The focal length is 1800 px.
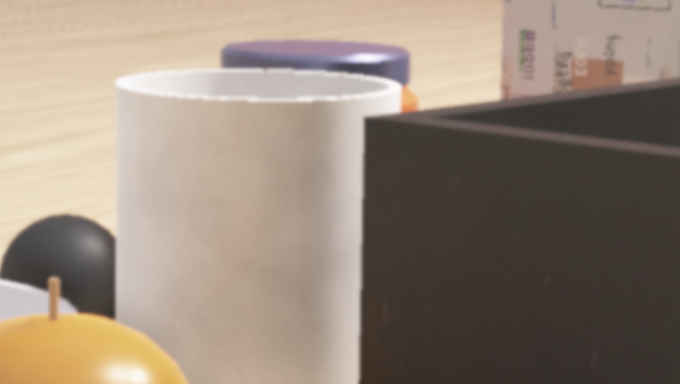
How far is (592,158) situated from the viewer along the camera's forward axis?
1.309 ft

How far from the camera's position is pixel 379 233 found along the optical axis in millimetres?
443

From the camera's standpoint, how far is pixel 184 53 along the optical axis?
1908 mm

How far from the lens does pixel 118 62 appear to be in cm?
179.3

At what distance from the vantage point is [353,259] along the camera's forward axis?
564mm

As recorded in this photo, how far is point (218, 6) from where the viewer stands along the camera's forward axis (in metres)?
2.661

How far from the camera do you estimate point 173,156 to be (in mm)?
553

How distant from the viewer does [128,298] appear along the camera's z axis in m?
0.576

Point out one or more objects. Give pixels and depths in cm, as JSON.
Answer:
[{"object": "mug", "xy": [248, 246], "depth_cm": 55.1}]
